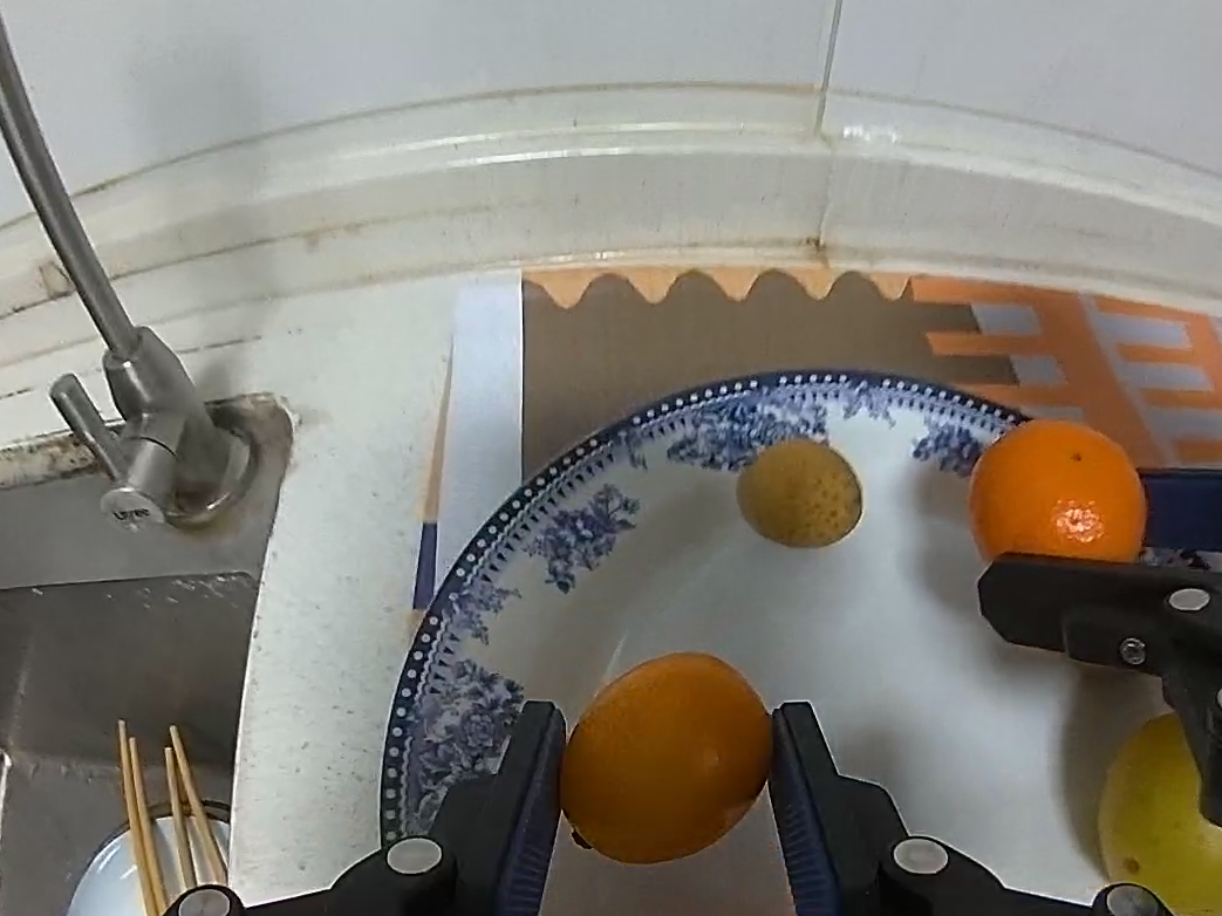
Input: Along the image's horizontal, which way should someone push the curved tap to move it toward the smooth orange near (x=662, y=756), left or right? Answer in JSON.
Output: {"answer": "right"}
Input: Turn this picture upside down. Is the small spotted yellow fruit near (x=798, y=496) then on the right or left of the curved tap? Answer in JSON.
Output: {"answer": "left"}
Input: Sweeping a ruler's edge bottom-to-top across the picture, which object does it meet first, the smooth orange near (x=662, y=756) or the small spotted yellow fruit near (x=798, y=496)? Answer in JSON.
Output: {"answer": "the smooth orange"}
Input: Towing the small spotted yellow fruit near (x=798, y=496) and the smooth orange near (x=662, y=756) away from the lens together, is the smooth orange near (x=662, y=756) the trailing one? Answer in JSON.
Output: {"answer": "yes"}
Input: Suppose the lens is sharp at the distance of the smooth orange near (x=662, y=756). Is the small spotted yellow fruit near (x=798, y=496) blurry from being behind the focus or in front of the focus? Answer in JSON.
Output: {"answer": "behind the focus"}
